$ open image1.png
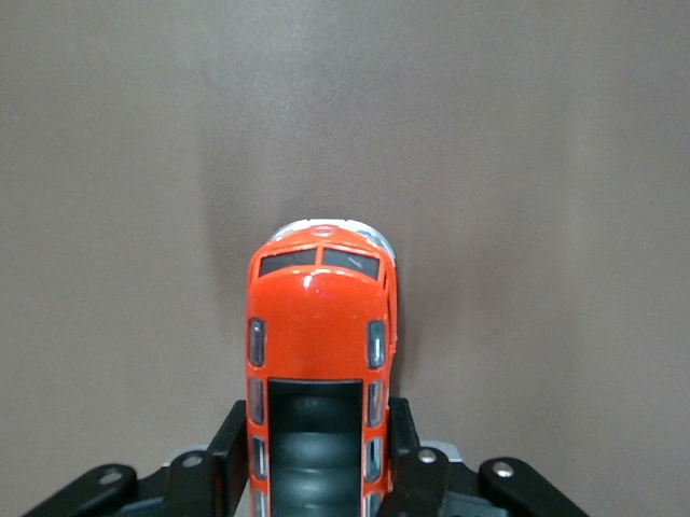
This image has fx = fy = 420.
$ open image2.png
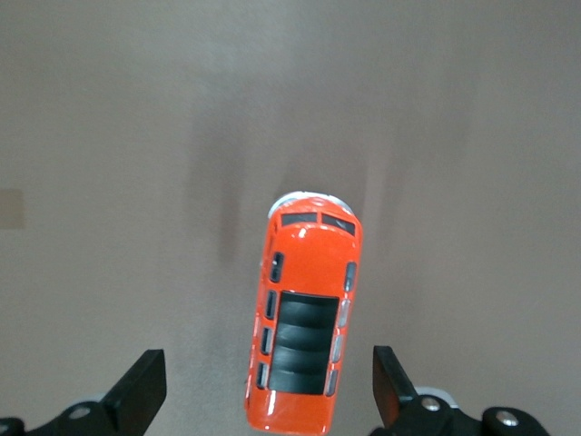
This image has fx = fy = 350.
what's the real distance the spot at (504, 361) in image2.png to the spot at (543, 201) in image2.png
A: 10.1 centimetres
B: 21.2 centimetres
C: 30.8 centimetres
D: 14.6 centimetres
A
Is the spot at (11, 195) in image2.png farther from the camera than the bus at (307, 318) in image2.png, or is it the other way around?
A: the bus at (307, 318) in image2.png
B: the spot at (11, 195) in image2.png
B
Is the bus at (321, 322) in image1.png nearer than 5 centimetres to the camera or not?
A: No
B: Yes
A
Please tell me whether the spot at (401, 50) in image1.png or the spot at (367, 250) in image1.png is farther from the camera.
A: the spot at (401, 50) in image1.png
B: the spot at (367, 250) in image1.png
A
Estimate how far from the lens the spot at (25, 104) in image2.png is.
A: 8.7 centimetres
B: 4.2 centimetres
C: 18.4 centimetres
C
